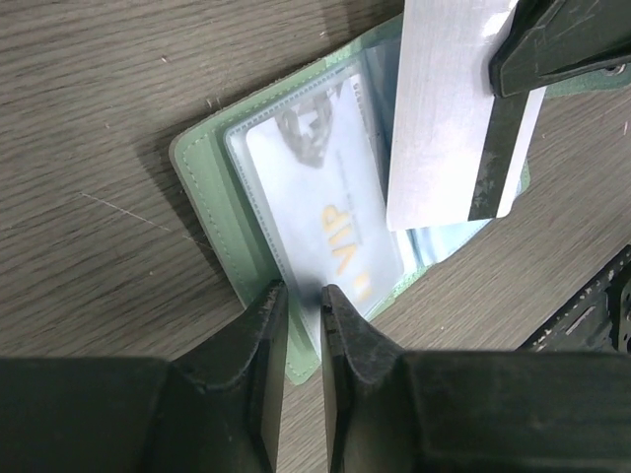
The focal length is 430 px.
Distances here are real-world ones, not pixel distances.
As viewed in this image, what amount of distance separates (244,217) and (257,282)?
2.3 centimetres

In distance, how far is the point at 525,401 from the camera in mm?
32

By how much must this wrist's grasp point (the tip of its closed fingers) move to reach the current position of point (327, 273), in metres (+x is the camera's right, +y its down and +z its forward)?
(0.009, -0.005, 0.005)

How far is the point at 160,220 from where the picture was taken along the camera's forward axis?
124mm

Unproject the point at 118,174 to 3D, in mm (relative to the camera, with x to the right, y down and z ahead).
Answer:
(-54, -17, 115)

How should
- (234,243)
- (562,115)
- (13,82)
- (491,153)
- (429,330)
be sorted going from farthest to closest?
1. (562,115)
2. (429,330)
3. (491,153)
4. (234,243)
5. (13,82)

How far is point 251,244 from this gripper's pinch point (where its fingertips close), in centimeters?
2.5

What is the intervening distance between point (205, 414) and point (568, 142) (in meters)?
0.262

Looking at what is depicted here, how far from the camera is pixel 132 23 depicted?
109 mm

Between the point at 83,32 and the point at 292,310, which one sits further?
the point at 292,310

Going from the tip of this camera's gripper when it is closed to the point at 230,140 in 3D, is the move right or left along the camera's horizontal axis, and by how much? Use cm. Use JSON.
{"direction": "left", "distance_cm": 1.9}

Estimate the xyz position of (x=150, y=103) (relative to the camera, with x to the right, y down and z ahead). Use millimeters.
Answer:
(-45, -36, 116)

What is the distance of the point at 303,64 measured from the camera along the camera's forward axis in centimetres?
13.9

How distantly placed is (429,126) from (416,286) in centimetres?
7.8

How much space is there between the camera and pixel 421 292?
20.0 centimetres

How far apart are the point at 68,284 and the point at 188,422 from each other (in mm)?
90

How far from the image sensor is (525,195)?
231 millimetres

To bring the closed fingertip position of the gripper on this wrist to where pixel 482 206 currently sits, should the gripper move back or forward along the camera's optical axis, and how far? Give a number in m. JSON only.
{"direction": "forward", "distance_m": 0.022}

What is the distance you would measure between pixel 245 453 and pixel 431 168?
0.404 feet

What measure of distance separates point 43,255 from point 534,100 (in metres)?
0.160

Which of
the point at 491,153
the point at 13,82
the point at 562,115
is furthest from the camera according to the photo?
the point at 562,115

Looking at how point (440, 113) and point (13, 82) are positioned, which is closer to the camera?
point (13, 82)

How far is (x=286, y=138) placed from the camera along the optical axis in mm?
132

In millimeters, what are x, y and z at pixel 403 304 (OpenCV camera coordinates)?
(40, 31, 195)

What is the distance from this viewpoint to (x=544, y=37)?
12.8 cm

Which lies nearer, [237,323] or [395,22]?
[237,323]

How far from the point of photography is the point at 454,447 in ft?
0.097
